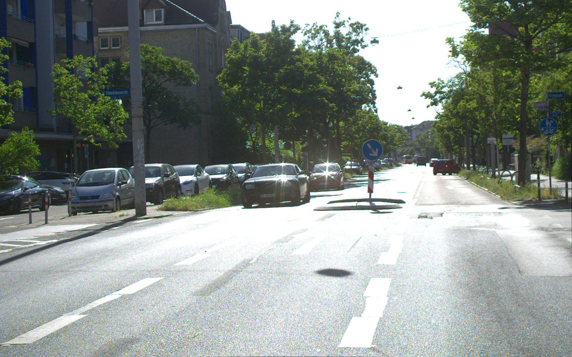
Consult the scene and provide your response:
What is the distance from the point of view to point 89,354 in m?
8.01

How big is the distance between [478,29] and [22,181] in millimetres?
19713

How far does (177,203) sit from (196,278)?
2103cm

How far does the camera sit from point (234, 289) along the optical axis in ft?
38.7

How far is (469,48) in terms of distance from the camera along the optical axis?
116 feet

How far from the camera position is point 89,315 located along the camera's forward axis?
10006 mm

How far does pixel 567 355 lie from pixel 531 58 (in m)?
31.2

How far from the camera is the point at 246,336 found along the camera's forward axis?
29.1 feet

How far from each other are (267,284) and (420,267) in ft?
8.31

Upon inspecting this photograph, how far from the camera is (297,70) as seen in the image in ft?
164

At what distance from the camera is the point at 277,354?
796 centimetres

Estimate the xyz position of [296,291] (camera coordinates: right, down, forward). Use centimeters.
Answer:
(14, 130, 1151)

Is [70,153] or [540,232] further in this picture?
[70,153]

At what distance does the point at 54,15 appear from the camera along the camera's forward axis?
70278 millimetres

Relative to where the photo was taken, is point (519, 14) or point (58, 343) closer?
point (58, 343)

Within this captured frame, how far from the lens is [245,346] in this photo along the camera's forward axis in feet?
27.4

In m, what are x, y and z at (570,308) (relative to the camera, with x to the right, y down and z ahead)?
(2.89, 1.34, 10.28)

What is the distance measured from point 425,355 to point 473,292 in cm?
361

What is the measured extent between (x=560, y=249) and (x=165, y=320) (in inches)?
323

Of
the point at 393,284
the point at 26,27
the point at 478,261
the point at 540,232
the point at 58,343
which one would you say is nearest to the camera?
the point at 58,343

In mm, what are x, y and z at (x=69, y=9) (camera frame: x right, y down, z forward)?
(-14872, -11402, 70876)

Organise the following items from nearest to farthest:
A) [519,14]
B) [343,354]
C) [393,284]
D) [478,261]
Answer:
[343,354], [393,284], [478,261], [519,14]

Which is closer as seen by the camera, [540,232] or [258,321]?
[258,321]
